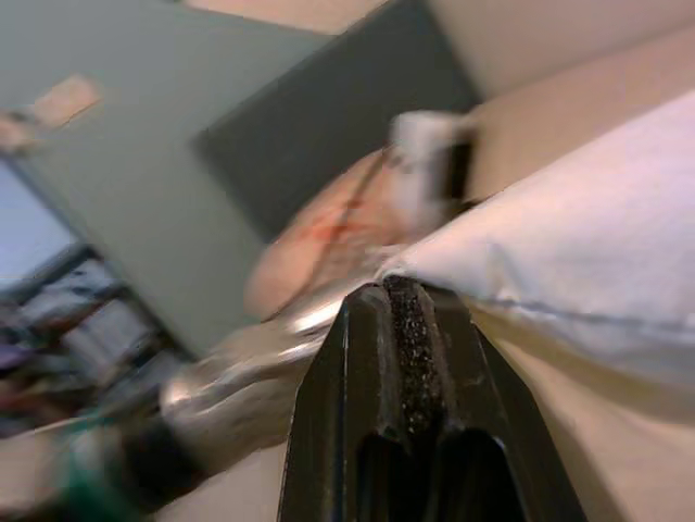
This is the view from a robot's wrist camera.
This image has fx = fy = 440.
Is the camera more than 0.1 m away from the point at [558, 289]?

No.

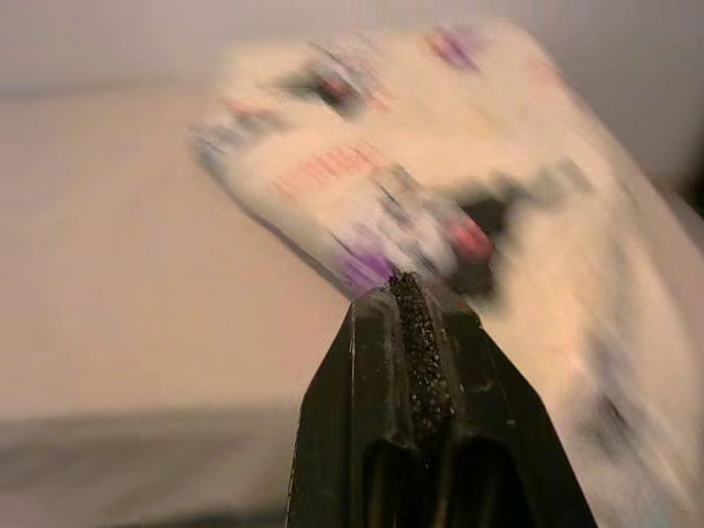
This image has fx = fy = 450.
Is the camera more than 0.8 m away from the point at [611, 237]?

No.

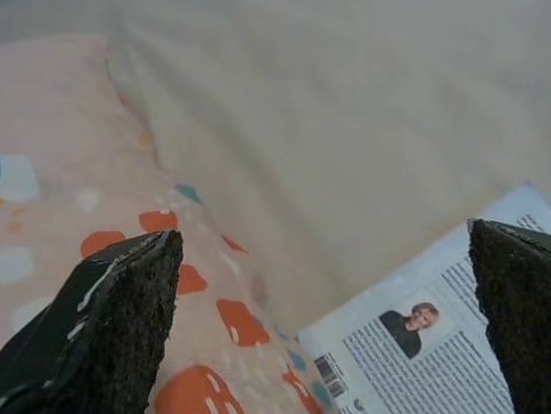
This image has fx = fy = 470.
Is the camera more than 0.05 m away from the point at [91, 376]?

Yes.

